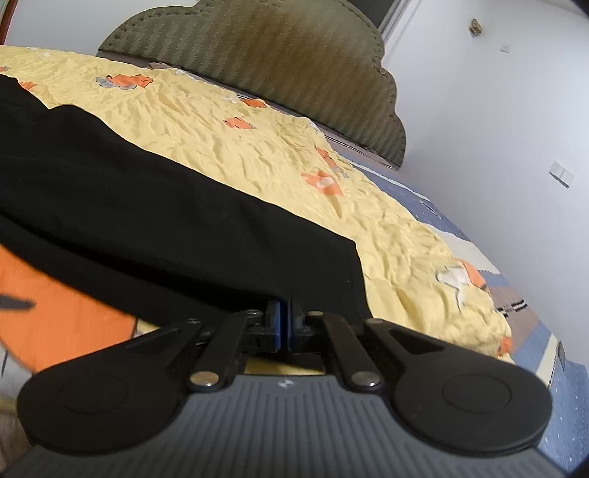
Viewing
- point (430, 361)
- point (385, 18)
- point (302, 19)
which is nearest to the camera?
point (430, 361)

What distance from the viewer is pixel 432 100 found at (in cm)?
173.9

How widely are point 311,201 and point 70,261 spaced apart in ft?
0.955

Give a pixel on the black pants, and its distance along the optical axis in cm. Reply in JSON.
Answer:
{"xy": [147, 206], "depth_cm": 15.6}

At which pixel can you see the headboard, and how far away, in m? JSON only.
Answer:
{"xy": [276, 62], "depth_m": 1.275}

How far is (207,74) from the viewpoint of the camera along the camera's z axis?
47.32 inches

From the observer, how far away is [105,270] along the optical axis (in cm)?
11.0

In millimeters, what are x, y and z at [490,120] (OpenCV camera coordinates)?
(1406, -798, 1380)

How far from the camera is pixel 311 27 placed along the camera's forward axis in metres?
1.183

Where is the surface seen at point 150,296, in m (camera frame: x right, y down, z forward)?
(-0.065, 0.029, 0.115)

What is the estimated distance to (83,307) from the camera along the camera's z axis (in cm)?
10.0

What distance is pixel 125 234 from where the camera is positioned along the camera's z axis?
0.426 feet

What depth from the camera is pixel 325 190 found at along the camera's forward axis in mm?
438

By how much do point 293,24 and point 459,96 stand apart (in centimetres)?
137.5

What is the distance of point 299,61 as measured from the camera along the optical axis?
130.5 cm

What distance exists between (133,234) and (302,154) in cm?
48.2

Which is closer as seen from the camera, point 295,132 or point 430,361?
point 430,361

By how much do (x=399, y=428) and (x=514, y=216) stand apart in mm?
1763
